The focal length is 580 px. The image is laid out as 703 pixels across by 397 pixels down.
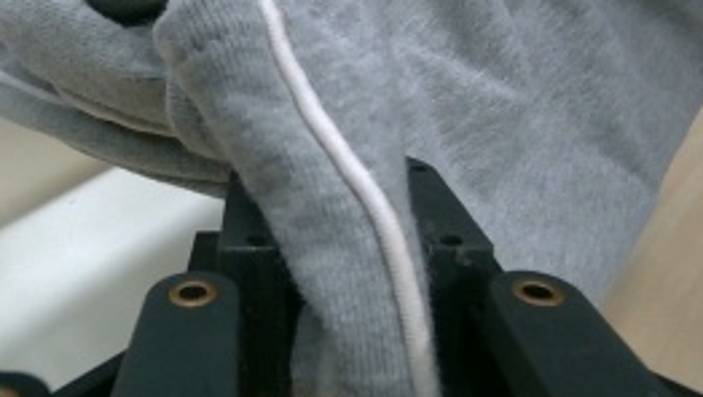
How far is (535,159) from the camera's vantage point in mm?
142

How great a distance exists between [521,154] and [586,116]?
2.8 centimetres

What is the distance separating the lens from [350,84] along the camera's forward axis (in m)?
0.09

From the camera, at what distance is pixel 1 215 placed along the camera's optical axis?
25.0 cm

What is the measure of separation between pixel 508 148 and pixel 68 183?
22.1 centimetres

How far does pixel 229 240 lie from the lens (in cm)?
7.8

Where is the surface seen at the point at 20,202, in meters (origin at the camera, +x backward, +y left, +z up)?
(-0.256, 0.154, -0.002)

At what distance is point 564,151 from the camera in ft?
0.49

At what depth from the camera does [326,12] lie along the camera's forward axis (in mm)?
92

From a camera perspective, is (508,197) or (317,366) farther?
(508,197)

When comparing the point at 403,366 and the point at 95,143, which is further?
the point at 95,143

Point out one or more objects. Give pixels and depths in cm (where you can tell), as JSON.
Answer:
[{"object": "white cord", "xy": [344, 159]}, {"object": "fabric", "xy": [411, 38], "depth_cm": 14.6}]

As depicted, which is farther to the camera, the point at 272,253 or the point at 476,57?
the point at 476,57

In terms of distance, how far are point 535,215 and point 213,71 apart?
8.5 cm

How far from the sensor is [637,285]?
328 mm

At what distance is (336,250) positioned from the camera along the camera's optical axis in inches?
3.00

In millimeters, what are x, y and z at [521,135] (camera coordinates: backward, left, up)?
(-142, -40, 15)

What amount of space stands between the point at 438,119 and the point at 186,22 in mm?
70
